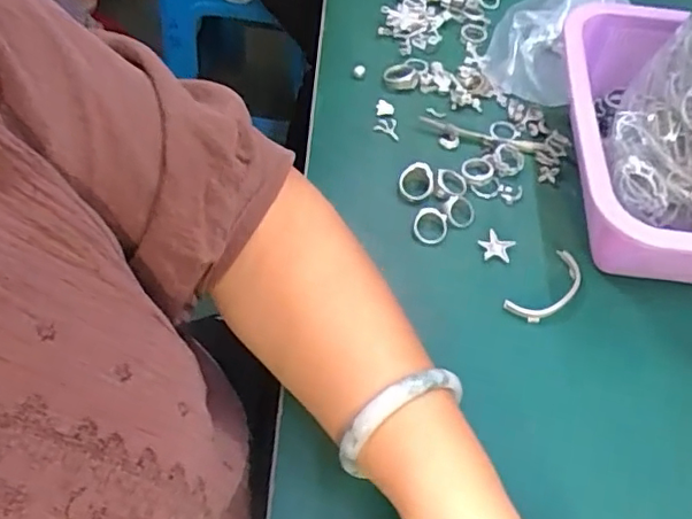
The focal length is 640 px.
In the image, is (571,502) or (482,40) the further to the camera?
(482,40)

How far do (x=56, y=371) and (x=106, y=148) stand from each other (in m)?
0.087

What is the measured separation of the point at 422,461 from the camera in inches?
10.82

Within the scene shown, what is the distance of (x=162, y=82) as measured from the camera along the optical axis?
28.8 centimetres

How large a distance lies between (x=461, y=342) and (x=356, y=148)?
170mm

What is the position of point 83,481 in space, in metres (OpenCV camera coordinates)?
(-0.087, 0.074, 0.213)

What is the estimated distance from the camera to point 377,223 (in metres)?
0.448

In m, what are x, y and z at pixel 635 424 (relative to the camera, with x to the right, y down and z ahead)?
(0.168, 0.096, 0.374)

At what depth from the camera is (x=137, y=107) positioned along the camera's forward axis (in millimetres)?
266

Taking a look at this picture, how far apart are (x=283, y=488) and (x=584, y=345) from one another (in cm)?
20.5

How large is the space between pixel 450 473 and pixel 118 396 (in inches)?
5.48

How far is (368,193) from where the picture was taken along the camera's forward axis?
465 mm

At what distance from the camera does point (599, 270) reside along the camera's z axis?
0.435 meters

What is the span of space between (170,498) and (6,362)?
0.266 feet

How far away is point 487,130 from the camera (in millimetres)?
500

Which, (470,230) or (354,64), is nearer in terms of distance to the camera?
(470,230)

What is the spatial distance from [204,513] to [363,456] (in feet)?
0.238

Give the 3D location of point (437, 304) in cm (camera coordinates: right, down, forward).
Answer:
(5.9, 2.9, 41.4)

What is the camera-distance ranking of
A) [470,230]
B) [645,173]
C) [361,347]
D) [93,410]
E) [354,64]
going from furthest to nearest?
[354,64] > [470,230] > [645,173] > [361,347] > [93,410]

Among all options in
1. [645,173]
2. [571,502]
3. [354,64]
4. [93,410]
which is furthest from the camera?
[354,64]

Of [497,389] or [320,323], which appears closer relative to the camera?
[320,323]

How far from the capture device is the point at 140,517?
229 millimetres

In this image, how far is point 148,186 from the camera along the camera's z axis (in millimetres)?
268
